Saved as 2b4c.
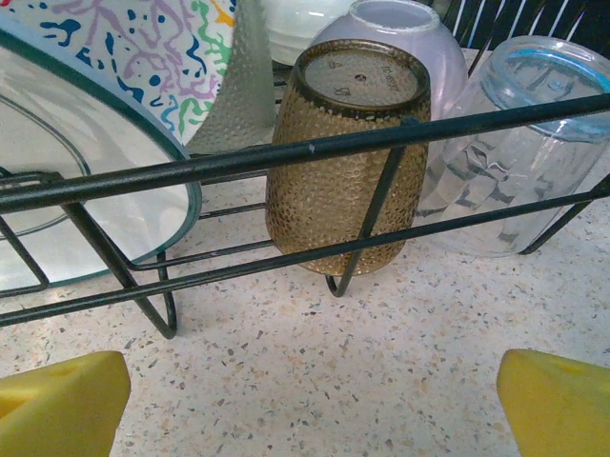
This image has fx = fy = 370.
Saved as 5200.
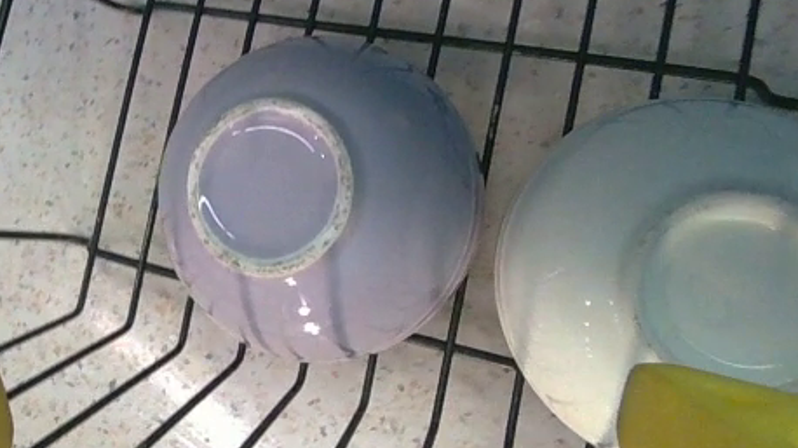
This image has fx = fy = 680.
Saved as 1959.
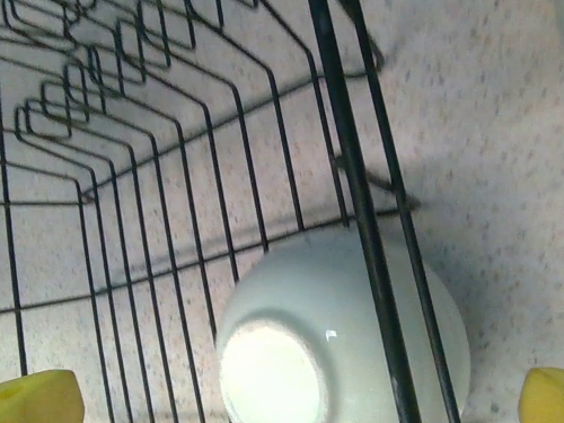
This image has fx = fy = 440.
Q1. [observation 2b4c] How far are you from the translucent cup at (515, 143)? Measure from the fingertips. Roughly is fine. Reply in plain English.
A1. Measured at the fingertips, my distance to the translucent cup at (515, 143) is 12 centimetres.

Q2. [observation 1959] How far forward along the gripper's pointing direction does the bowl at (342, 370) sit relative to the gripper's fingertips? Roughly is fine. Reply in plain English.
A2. For the fingertips to be even with the bowl at (342, 370), the arm must advance 4 centimetres.

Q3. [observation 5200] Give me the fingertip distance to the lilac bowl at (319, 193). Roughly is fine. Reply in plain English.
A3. Measured at the fingertips, my distance to the lilac bowl at (319, 193) is 10 centimetres.

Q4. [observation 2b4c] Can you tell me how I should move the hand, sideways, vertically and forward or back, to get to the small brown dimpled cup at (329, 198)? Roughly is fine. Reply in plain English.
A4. Your fingertips get to the small brown dimpled cup at (329, 198) if you move the hand 1 centimetre to the right, 2 centimetres up and 6 centimetres forward.

